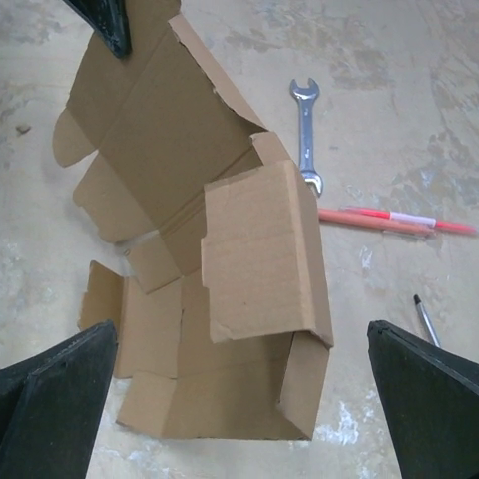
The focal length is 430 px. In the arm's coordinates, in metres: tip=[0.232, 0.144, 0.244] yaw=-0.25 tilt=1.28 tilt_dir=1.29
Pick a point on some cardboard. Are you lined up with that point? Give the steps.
Cardboard: pixel (218, 313)
Spot straight below the gripper: (224, 391)
Offset right in the image ≈ -0.007 m
Offset up in the image ≈ 0.021 m
Image right, in the arm's axes = (cos(yaw), sin(yaw)) = (cos(-0.25), sin(-0.25)) = (0.969, -0.247)
Image up, in the arm's axes = (-sin(yaw), cos(yaw)) = (0.247, 0.969)
Move = offset right × image right + offset up × image up = -0.007 × (0.969, -0.247) + 0.021 × (0.247, 0.969) = (-0.002, 0.022) m
Target = tip + move = (0.232, 0.144) + (-0.002, 0.022) = (0.230, 0.166) m
Length of the move = √((-0.002)² + 0.022²) = 0.022 m
Lined up (within 0.02 m)? 0.022 ≥ 0.02, so no
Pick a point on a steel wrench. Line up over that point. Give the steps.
Steel wrench: pixel (306, 95)
Spot straight below the gripper: (224, 391)
Offset right in the image ≈ 0.095 m
Offset up in the image ≈ 0.351 m
Image right, in the arm's axes = (cos(yaw), sin(yaw)) = (cos(-0.25), sin(-0.25)) = (0.969, -0.247)
Image up, in the arm's axes = (-sin(yaw), cos(yaw)) = (0.247, 0.969)
Move = offset right × image right + offset up × image up = 0.095 × (0.969, -0.247) + 0.351 × (0.247, 0.969) = (0.179, 0.317) m
Target = tip + move = (0.232, 0.144) + (0.179, 0.317) = (0.411, 0.461) m
Length of the move = √(0.179² + 0.317²) = 0.364 m
Lined up before moving (within 0.02 m)? 0.364 ≥ 0.02, so no
